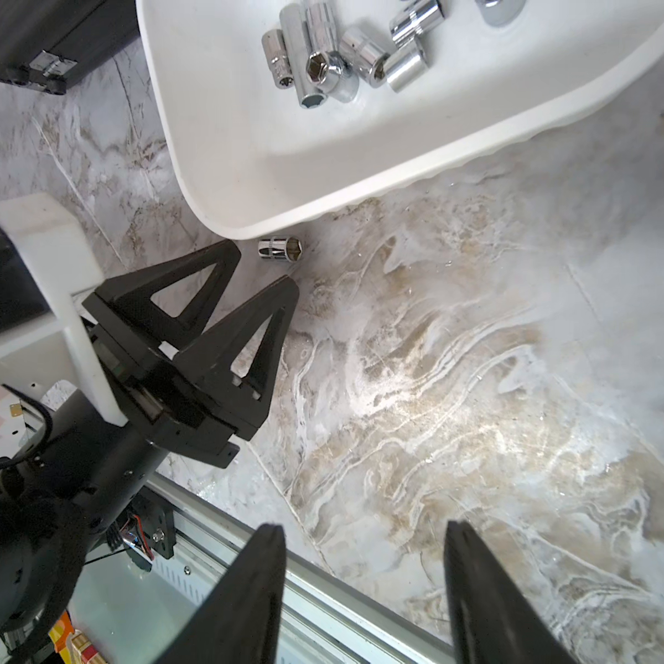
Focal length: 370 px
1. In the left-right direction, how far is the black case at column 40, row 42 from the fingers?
left 10.0 inches
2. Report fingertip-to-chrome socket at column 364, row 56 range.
8.3 inches
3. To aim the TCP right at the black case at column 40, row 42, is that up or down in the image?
up
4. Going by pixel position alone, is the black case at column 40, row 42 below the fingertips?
no
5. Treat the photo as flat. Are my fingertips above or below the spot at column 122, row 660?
above
